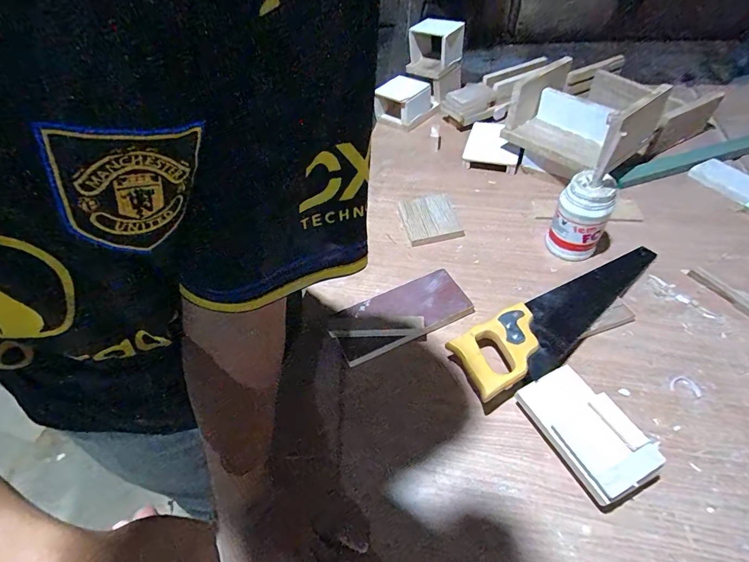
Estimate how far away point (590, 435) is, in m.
0.437
